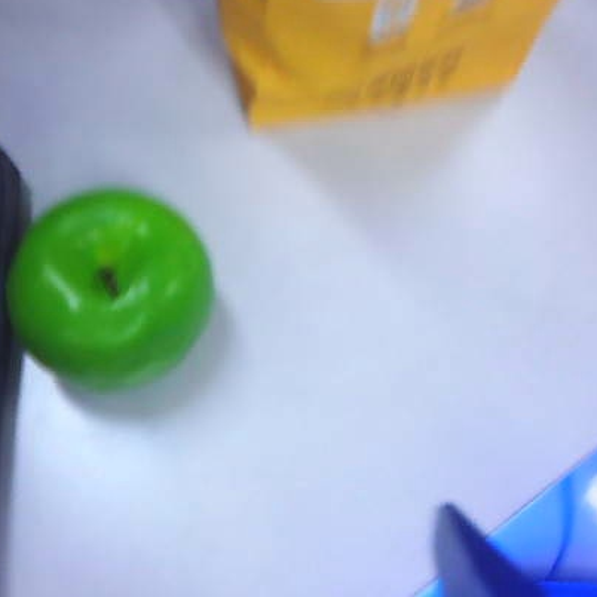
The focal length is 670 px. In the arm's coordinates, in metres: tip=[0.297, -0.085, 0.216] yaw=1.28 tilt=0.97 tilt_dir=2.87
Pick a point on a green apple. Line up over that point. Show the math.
Green apple: pixel (110, 288)
Spot straight below the gripper: (219, 557)
Error right in the picture ≈ -0.039 m
Error up in the picture ≈ 0.084 m
Picture right, in the arm's axes = (cos(yaw), sin(yaw)) = (cos(1.28), sin(1.28)) = (0.287, 0.958)
Picture up, in the arm's axes = (-sin(yaw), cos(yaw)) = (-0.958, 0.287)
Move = error right × picture right + error up × picture up = -0.039 × (0.287, 0.958) + 0.084 × (-0.958, 0.287) = (-0.092, -0.013) m
Target = tip + move = (0.297, -0.085) + (-0.092, -0.013) = (0.205, -0.098) m
Length of the move = √((-0.092)² + (-0.013)²) = 0.093 m
Lined up already (within 0.02 m)? 0.093 ≥ 0.02, so no
